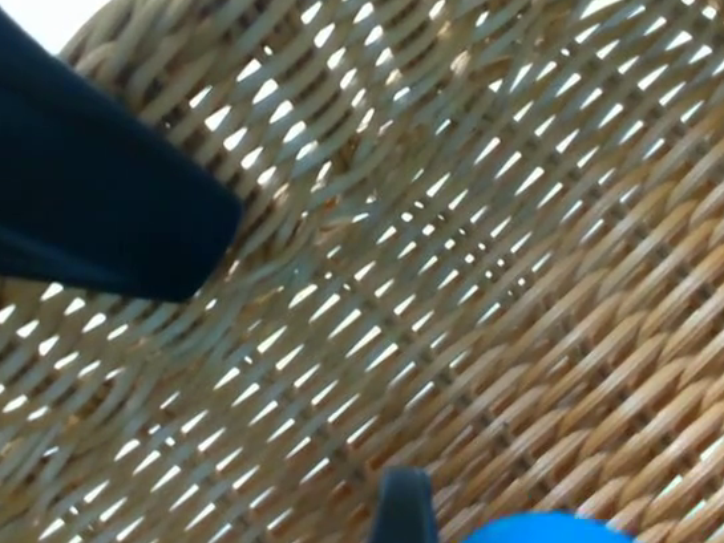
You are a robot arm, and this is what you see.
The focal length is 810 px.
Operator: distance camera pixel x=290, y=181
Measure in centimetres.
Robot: 16.8 cm.
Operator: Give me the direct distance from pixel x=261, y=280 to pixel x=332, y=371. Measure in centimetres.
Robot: 2.5 cm.
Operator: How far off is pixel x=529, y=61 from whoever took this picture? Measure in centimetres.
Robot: 18.2 cm.
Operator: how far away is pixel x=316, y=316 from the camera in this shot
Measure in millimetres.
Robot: 176 mm.
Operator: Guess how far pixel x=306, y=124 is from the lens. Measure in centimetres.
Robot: 16.3 cm.
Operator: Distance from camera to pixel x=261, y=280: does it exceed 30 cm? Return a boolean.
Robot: False
